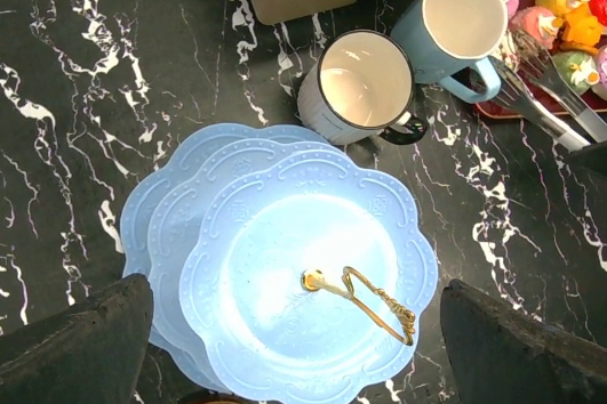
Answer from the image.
Check whether the width of the stand is under 0.065 m. Answer: nope
